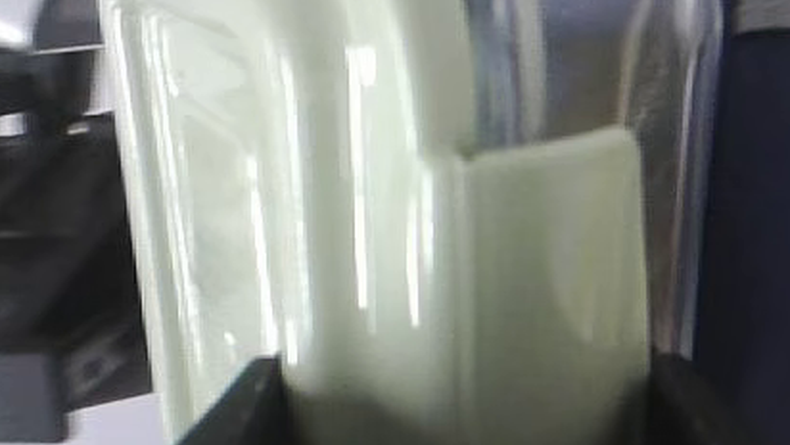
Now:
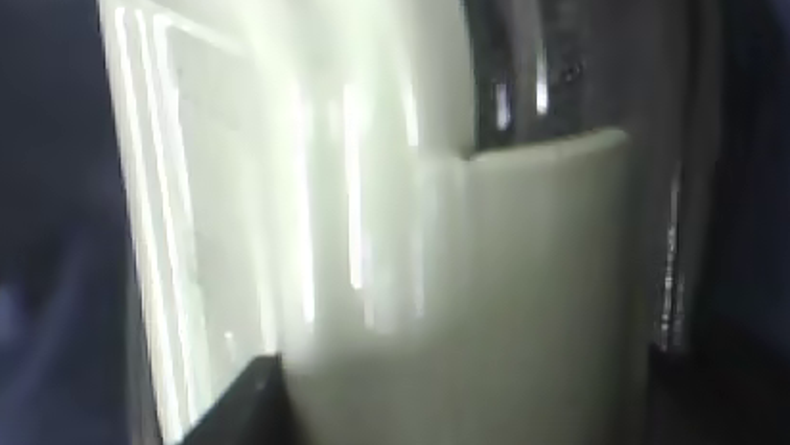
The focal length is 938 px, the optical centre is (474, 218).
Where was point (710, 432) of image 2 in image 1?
on the gripper
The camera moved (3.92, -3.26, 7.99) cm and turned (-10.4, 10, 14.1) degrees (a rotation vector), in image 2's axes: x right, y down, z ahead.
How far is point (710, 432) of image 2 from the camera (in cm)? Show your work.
Match in image 1: it moves with the camera, so can't triangulate
Estimated depth ≈ 9.4 cm
